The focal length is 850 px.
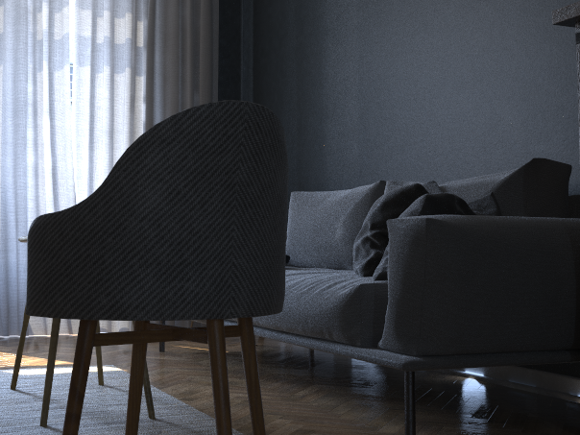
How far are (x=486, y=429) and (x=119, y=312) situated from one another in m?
1.23

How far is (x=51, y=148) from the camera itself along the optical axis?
16.2ft

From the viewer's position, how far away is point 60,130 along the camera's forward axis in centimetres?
497

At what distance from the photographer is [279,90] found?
518 cm

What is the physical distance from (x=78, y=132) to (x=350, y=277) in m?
2.77

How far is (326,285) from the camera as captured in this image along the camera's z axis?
108 inches

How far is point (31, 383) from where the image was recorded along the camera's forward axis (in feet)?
10.3

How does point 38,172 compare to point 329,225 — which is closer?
point 329,225

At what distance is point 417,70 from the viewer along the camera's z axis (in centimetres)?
385

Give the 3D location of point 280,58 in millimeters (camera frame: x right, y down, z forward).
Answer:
(-56, -975, 5179)

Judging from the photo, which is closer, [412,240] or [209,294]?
[209,294]

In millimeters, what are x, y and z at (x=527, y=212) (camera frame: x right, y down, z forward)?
(751, -17, 2763)

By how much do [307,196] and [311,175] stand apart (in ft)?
2.18

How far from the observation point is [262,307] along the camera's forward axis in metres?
1.88

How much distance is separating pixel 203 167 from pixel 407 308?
2.63ft

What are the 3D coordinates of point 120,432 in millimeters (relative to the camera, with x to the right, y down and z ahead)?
(-462, 585, 2317)

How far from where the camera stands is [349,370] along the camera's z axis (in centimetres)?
364

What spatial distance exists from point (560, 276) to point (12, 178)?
3.47 metres

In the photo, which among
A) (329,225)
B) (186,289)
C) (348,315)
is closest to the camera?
(186,289)

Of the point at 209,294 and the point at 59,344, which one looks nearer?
the point at 209,294

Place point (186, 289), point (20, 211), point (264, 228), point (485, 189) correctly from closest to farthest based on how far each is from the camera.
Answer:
point (186, 289) → point (264, 228) → point (485, 189) → point (20, 211)

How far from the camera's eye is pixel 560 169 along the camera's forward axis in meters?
2.78

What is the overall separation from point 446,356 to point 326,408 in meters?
0.59
